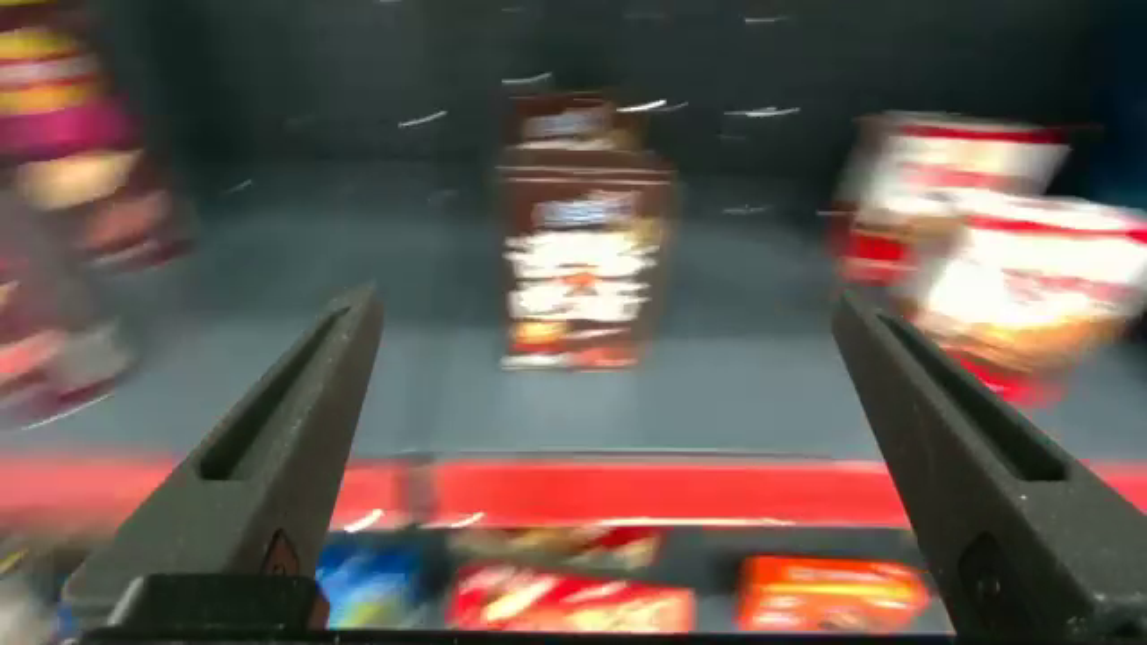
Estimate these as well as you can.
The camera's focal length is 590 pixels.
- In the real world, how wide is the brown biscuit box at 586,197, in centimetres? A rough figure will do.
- Approximately 9 cm
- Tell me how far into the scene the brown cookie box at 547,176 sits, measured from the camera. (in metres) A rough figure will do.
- Approximately 0.30 m
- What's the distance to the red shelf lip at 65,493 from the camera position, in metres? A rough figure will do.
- Approximately 0.33 m
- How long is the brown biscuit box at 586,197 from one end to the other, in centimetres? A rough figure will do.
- Approximately 13 cm
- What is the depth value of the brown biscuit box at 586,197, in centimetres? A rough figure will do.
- Approximately 30 cm
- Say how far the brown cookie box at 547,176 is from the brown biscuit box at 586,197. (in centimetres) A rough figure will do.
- Approximately 2 cm
